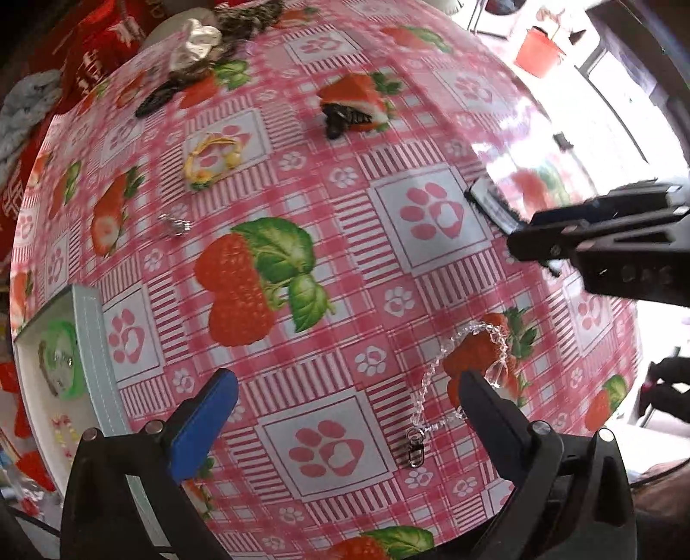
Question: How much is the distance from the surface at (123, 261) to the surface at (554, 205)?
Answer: ~41.5 cm

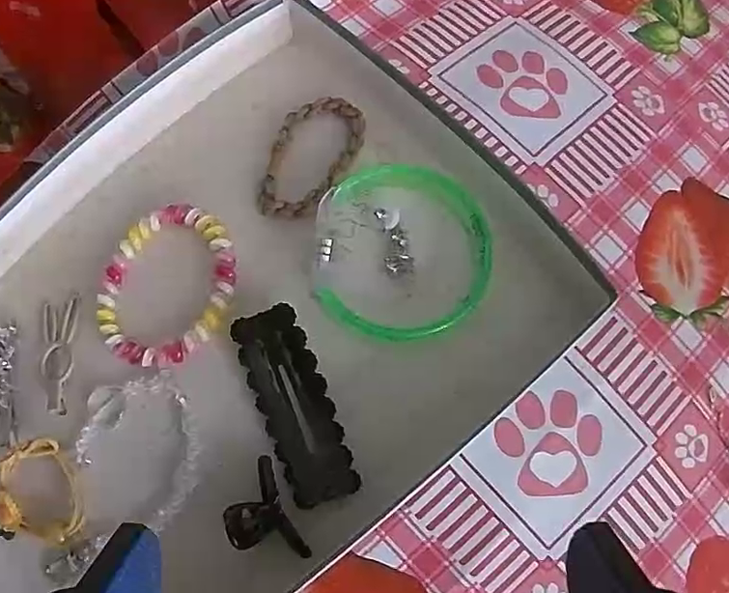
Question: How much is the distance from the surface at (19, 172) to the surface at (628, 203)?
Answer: ~29.8 cm

